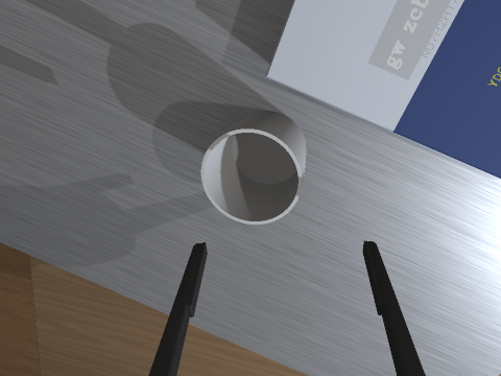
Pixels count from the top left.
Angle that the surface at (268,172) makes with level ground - 0°
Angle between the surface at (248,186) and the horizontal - 86°
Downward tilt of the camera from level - 64°
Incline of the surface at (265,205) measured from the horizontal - 88°
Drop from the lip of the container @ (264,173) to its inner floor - 45 millimetres
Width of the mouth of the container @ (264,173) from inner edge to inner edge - 46 millimetres
